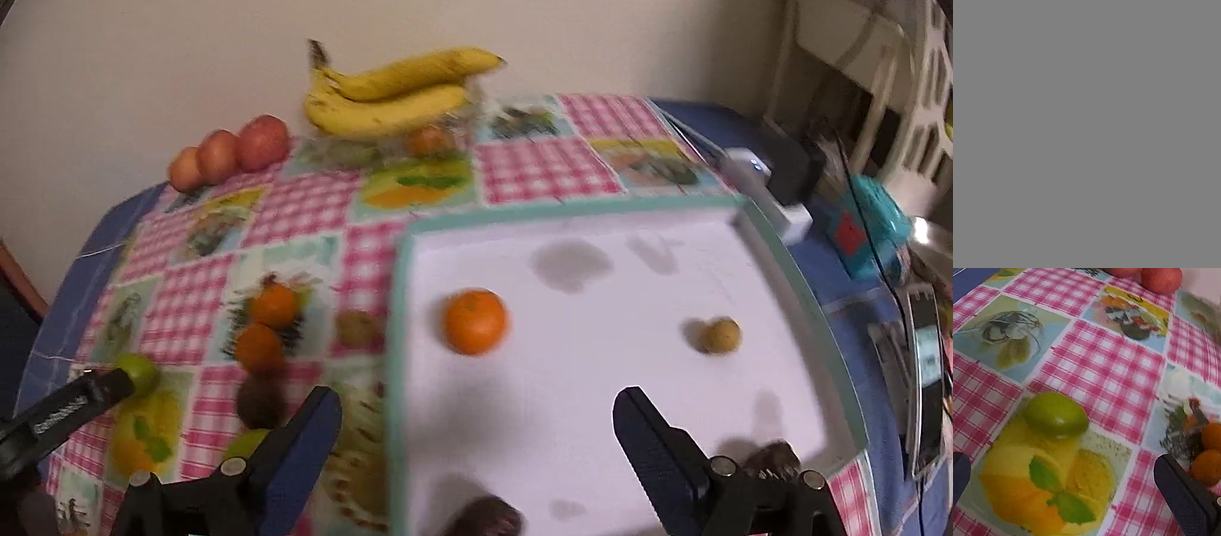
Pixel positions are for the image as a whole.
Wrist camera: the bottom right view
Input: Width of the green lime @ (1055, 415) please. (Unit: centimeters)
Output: 4.8 centimetres
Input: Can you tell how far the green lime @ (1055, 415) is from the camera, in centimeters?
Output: 16.9 centimetres
